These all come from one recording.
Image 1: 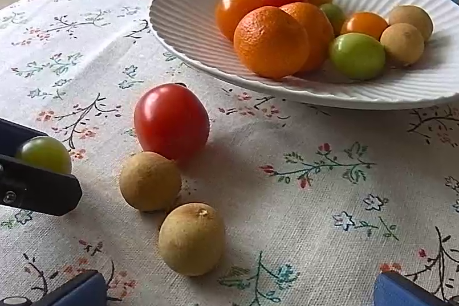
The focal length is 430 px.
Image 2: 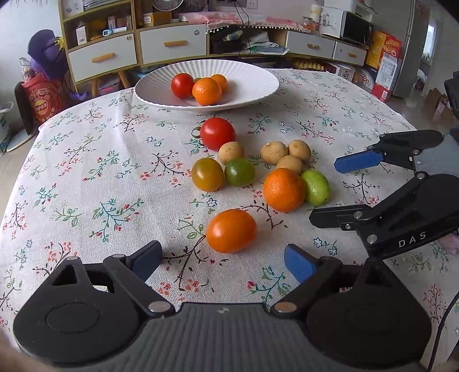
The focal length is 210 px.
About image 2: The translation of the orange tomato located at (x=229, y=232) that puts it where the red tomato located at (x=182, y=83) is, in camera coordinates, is 6.0 centimetres left, 17.7 centimetres up and 12.8 centimetres forward.
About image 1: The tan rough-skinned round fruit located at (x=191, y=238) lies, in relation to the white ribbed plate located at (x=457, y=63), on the left side of it in the image.
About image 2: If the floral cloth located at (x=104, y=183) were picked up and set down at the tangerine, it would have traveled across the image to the right.
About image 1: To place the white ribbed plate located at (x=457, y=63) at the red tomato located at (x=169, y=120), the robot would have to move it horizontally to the left in the image.
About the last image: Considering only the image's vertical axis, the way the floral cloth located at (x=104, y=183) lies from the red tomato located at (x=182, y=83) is down.
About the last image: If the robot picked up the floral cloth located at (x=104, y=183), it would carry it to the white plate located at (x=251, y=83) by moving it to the right in the frame.
